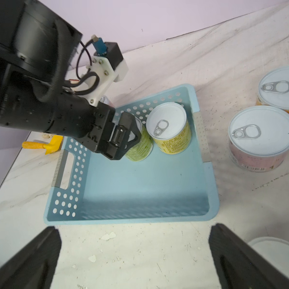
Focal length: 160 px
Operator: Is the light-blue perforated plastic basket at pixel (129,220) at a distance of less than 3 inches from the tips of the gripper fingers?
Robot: no
